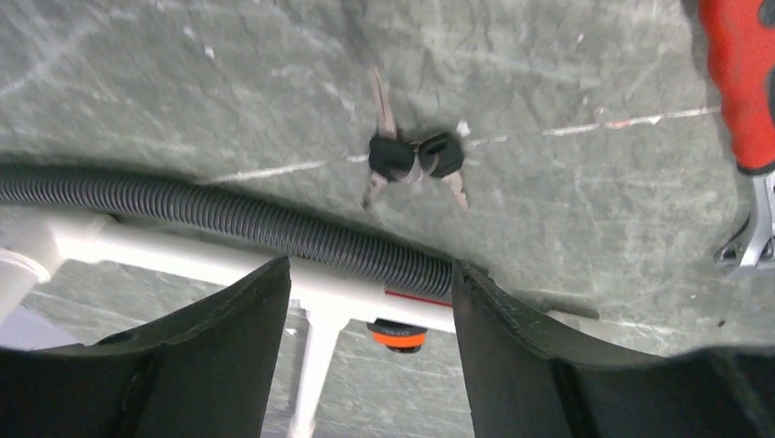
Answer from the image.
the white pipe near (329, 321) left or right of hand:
left
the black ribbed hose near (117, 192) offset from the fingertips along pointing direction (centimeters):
7.3
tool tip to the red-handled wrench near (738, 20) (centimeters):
15.2
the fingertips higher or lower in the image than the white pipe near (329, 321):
higher
